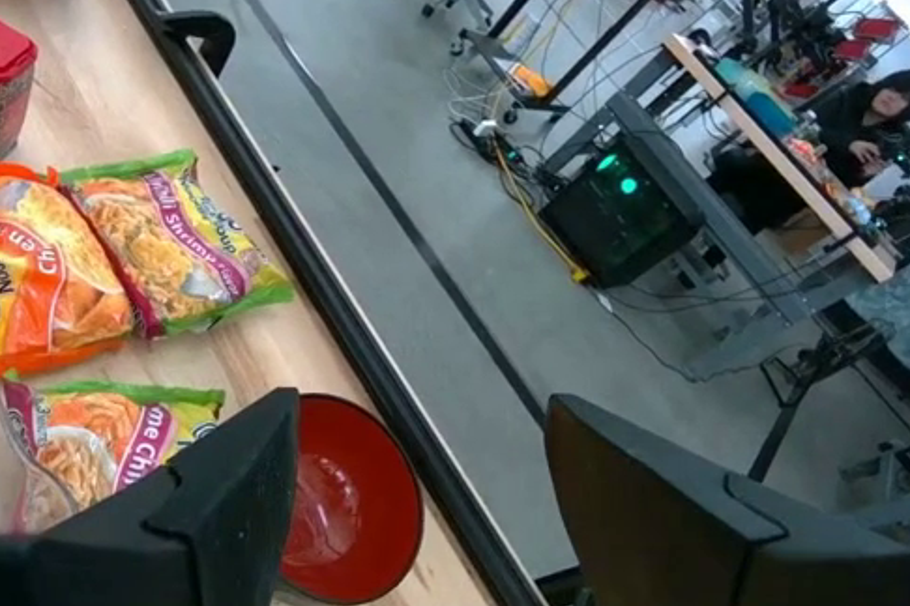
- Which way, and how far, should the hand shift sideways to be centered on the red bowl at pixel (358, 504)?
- 17 millimetres to the left
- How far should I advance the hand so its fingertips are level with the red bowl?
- 201 millimetres
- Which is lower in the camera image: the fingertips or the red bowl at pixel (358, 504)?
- the red bowl at pixel (358, 504)
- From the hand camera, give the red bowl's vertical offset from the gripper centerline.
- 175 millimetres down
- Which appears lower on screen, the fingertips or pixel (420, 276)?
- the fingertips
